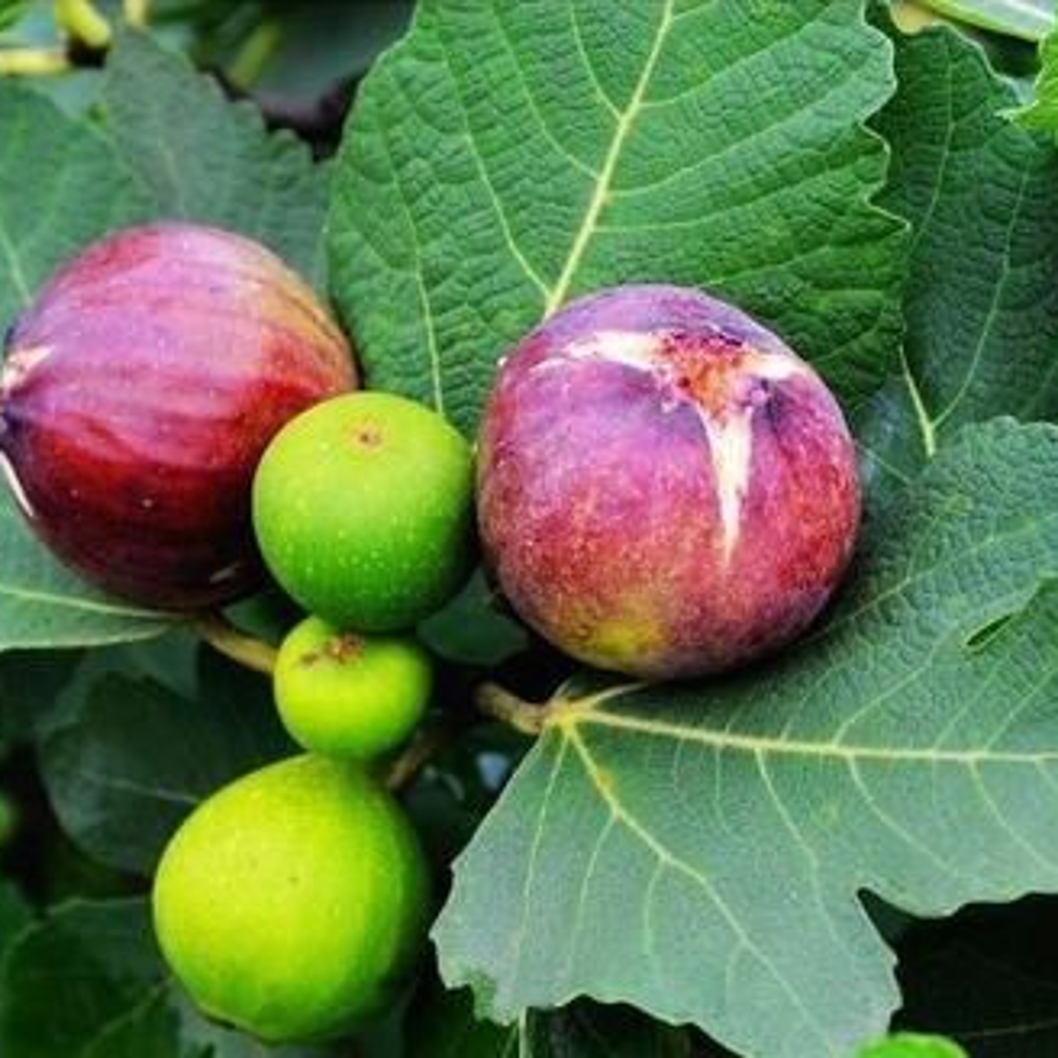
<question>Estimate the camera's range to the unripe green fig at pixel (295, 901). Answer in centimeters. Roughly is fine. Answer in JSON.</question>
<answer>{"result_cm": 44}</answer>
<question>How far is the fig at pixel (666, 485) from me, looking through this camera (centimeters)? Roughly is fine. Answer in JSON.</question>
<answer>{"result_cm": 42}</answer>
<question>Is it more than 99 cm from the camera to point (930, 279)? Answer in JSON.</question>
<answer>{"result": false}</answer>
